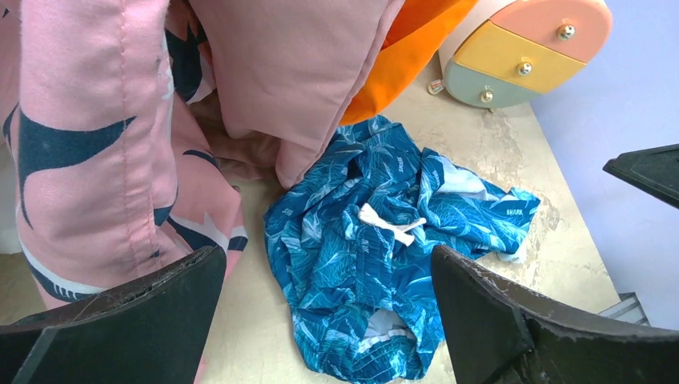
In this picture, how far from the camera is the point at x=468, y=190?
From where the picture was taken, the point at x=468, y=190 is about 0.558 metres away.
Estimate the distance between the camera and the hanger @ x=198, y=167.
I don't see any hanger in this image.
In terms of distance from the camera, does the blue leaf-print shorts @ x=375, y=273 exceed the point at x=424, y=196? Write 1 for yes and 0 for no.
0
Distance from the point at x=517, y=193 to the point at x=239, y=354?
The point at x=517, y=193 lies at a distance from the point at x=239, y=354 of about 0.485 metres.
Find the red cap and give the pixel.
I can't tell, because I don't see any red cap.
